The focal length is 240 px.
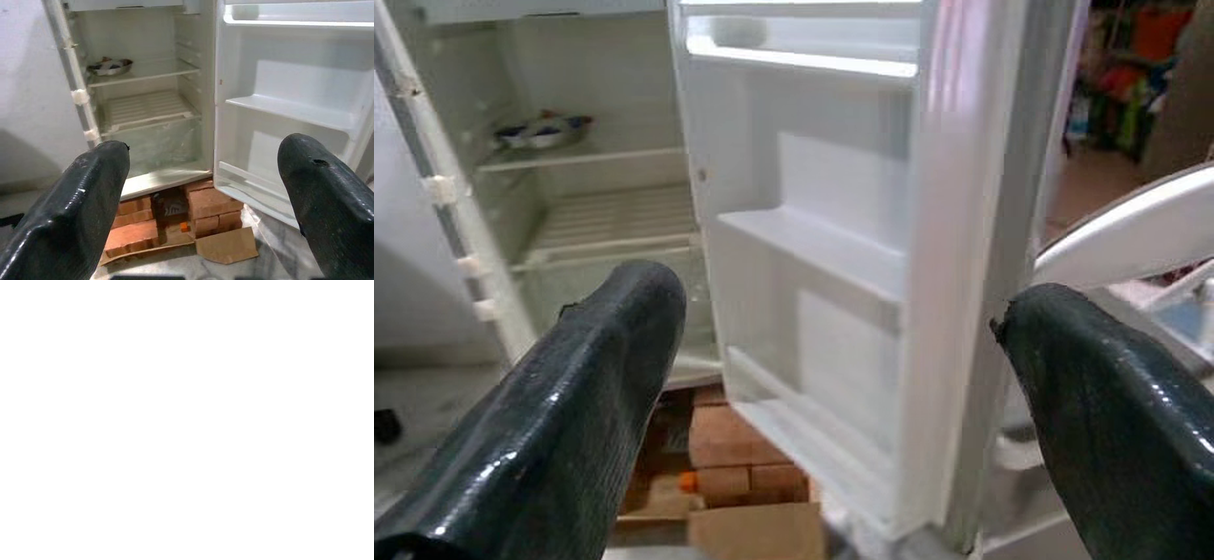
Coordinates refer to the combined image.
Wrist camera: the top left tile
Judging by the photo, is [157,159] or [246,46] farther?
[157,159]

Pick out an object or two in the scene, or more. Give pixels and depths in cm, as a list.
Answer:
- metal bowl (109, 65): 80.0 cm

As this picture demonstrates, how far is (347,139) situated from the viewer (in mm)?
508

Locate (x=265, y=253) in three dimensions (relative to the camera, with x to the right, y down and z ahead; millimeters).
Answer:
(294, 433, 897)

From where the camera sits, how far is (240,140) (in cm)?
73.6

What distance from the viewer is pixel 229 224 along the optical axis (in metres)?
0.938

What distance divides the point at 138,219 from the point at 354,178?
97.3 centimetres

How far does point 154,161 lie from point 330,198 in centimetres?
89.5

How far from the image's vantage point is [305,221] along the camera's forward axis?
0.079 m

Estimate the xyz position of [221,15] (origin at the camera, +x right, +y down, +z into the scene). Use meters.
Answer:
(0.077, -0.289, 0.542)

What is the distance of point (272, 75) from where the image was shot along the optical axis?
603mm

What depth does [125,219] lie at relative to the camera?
36.73 inches

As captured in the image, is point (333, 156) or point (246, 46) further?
point (246, 46)

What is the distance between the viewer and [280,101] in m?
0.604

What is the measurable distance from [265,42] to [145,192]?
63.8cm

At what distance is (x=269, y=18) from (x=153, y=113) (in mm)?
497

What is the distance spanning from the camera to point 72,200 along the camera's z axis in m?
0.059

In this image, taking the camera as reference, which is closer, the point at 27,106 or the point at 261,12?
the point at 261,12
